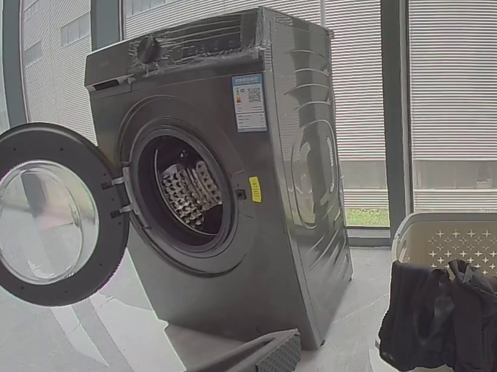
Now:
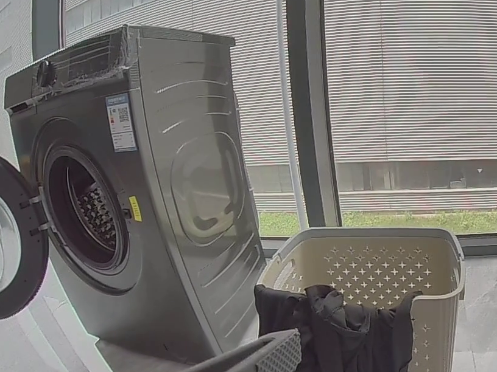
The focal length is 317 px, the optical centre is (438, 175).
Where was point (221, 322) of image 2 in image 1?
[319, 305]
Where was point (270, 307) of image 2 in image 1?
[411, 280]
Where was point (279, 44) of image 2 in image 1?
[365, 40]
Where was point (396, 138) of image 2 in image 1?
[473, 133]
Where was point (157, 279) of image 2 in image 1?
[265, 261]
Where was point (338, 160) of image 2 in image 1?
[416, 152]
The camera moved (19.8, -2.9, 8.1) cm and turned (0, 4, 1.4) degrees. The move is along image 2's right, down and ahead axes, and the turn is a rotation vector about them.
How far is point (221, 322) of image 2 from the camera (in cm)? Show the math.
Match in image 1: (319, 305)
Lens distortion: too large to triangulate
Depth ≈ 67.3 cm
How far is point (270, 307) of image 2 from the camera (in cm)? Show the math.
Match in image 1: (411, 280)
Lens distortion: too large to triangulate
Depth ≈ 47.1 cm
